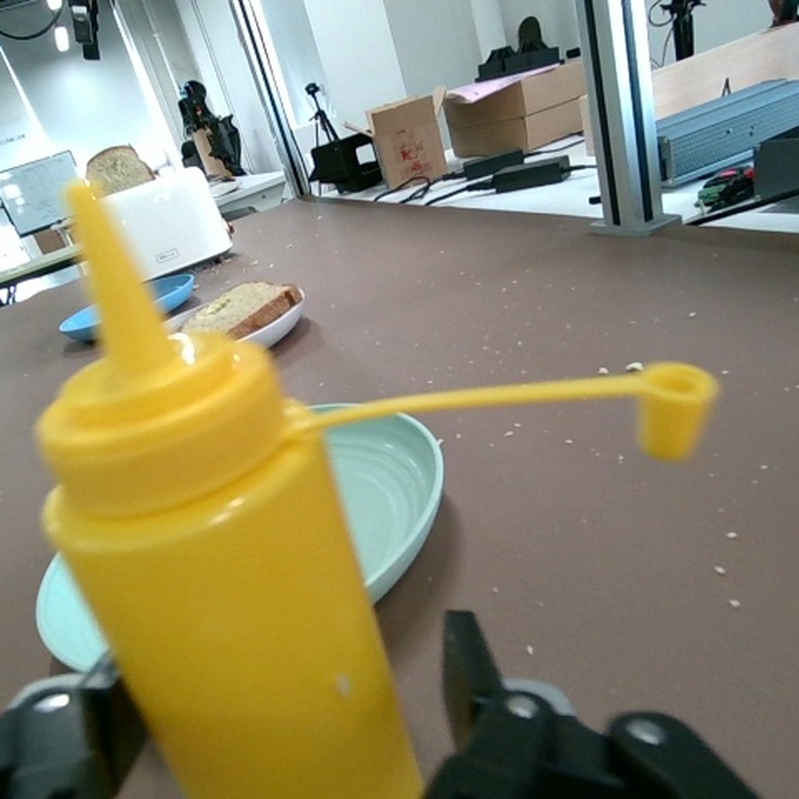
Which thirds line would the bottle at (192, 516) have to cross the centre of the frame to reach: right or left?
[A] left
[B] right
B
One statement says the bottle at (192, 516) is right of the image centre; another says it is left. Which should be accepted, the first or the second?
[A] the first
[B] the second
B
